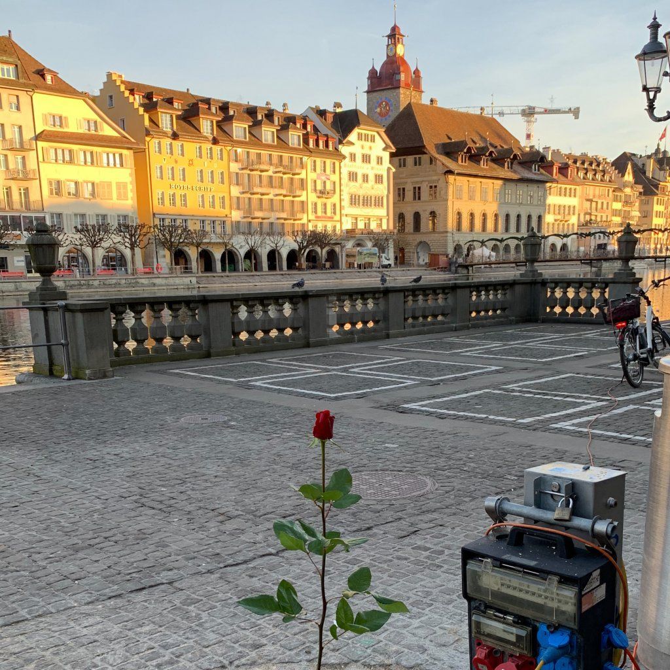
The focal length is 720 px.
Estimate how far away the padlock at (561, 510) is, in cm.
245.7
